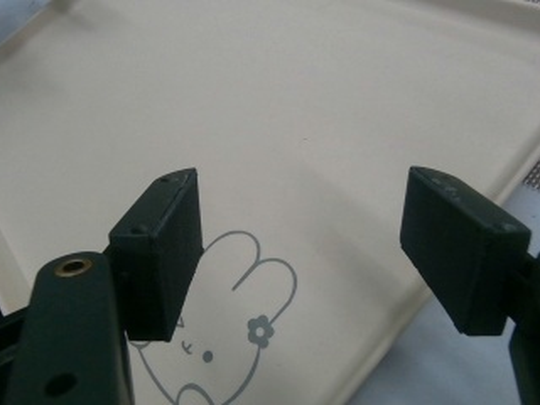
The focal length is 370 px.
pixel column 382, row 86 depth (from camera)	18.1 centimeters
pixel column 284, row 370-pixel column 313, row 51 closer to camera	pixel column 284, row 370
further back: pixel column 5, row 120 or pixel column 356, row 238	pixel column 5, row 120
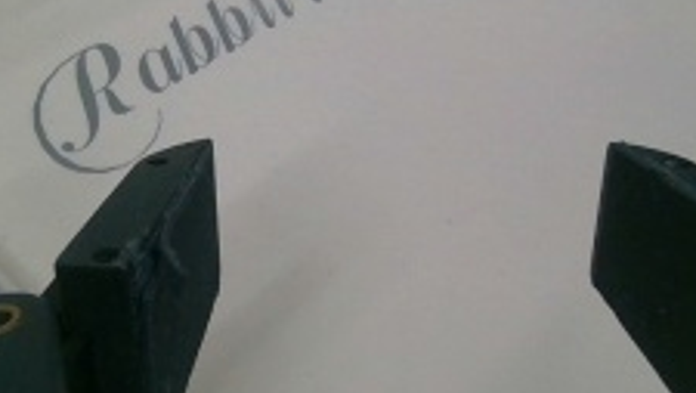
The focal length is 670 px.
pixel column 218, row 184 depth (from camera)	16.3 centimeters
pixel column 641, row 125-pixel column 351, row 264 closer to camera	pixel column 351, row 264
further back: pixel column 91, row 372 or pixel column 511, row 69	pixel column 511, row 69
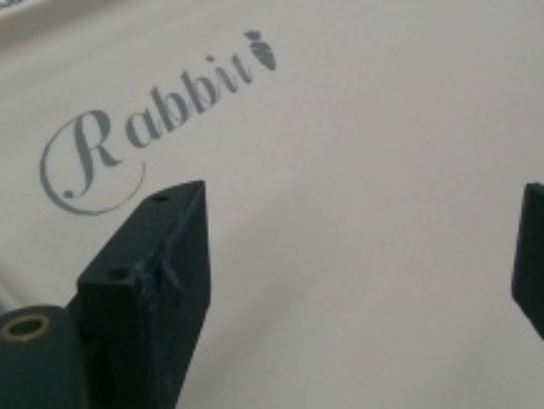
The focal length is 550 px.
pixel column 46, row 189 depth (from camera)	15.7 centimeters
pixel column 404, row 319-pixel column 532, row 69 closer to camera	pixel column 404, row 319
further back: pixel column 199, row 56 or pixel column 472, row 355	pixel column 199, row 56
